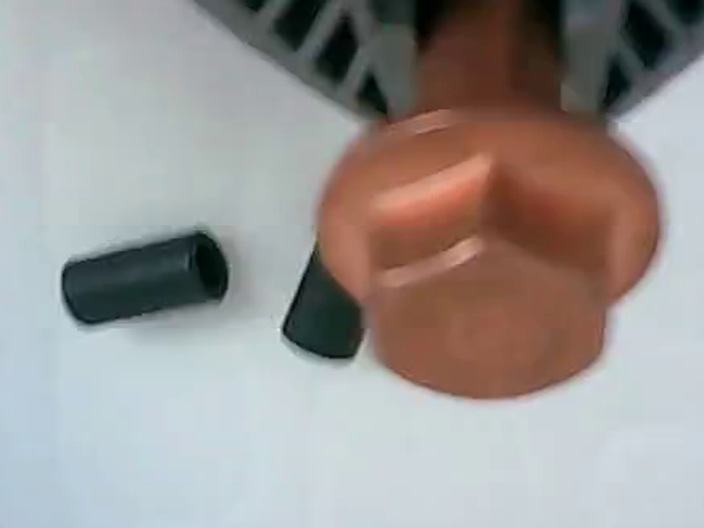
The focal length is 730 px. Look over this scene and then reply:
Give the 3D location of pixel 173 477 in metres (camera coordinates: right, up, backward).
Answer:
(-0.073, -0.087, -0.293)

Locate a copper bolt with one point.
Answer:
(485, 251)

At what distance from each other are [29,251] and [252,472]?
0.129m

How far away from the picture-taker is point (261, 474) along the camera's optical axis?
30.5 centimetres

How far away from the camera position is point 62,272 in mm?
269

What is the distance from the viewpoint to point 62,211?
29.5cm

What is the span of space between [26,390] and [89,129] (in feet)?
0.368

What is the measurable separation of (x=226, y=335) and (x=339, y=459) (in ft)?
0.238

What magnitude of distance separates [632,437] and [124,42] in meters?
0.297

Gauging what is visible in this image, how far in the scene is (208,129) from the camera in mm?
324

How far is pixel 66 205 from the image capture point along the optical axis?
29.6cm

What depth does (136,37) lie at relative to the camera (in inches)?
12.53

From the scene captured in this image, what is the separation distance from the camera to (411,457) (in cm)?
32.9

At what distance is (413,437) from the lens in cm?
33.2

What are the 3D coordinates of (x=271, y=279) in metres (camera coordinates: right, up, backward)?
(-0.036, -0.007, -0.322)
